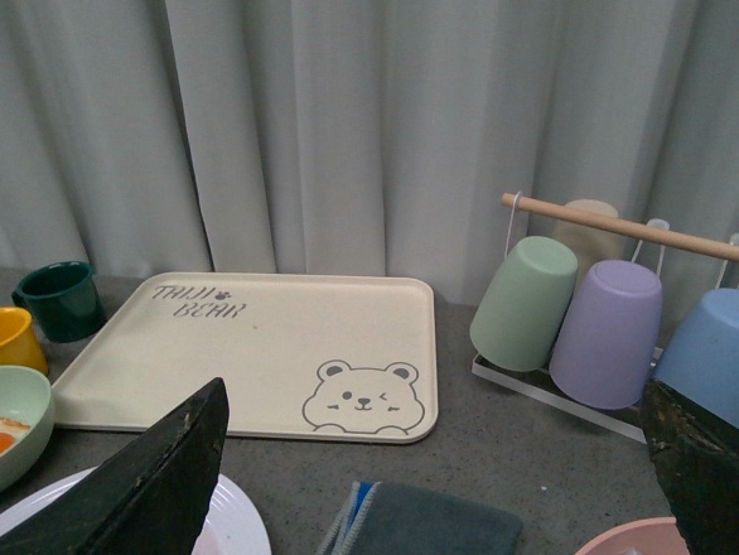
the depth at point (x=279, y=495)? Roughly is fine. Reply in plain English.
The camera's distance to point (x=279, y=495) comes out to 0.40 meters.
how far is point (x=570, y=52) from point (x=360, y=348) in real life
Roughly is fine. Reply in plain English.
The distance of point (x=360, y=348) from point (x=570, y=52) is about 0.38 meters.
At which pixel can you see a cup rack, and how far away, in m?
(x=634, y=231), 0.44 meters
